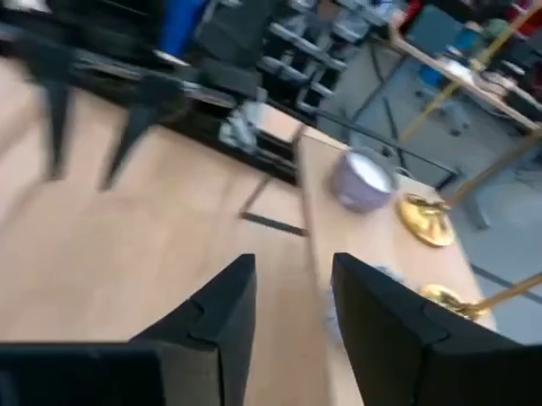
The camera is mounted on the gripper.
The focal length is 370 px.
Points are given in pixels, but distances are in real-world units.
Going straight from the spot at (361,29) to the spot at (536,325) covers 79.8in.
The nearer to the camera, of the gold bases at (424,218) and the spot at (361,29), is the gold bases at (424,218).
From the viewpoint of this photo, the spot at (242,133) is 21.6in away.
Between the spot at (175,138) and the spot at (402,327), the greater distance from the camera belongs to the spot at (175,138).
Comparing how far the spot at (536,325) and the spot at (158,135) are from the camera, the farther is the spot at (536,325).
The spot at (494,270) is at a depth of 93.4in.
